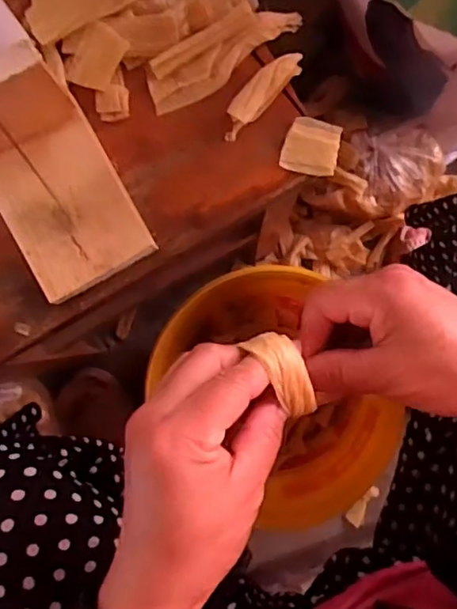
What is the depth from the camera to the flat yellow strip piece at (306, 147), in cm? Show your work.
Edges: (283, 143), (338, 155)
Real span across the view ≈ 3.8 cm
Apparent span = √((338 - 283)² + (155 - 143)²) = 56 px
Focal length ≈ 580 px
Depth = focal length · real span / apparent span = 580 · 3.8 / 56 = 39.4 cm
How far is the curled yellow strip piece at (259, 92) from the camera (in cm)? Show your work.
Edges: (301, 55), (225, 137)
Real span across the view ≈ 7.5 cm
Apparent span = √((301 - 225)² + (137 - 55)²) = 112 px
Depth = focal length · real span / apparent span = 580 · 7.5 / 112 = 38.8 cm
